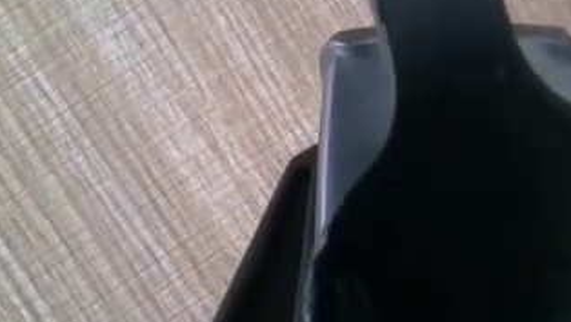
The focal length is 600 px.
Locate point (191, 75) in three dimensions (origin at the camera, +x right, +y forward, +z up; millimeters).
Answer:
(-23, 155, 21)

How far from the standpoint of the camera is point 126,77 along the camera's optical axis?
15.6 centimetres

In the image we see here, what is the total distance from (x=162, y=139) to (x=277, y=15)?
43 mm

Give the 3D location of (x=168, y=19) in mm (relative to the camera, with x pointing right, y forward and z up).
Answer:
(-28, 157, 35)

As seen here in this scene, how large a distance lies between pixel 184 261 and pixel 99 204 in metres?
0.03

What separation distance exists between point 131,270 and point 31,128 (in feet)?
0.14

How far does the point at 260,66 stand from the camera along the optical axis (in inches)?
6.08

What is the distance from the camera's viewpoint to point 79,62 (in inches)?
6.17

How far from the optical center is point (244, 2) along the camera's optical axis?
15.6cm

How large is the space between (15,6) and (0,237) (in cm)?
5.7

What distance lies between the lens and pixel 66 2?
158 millimetres

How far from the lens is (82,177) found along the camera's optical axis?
0.15 m

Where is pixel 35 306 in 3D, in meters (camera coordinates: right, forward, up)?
(-0.060, 0.153, -0.036)

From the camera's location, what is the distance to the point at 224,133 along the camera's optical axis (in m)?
0.15

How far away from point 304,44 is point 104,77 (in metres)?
0.05

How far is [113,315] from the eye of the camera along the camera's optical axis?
0.15 metres

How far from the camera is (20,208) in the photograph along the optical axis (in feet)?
0.51

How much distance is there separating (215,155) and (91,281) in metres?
0.04
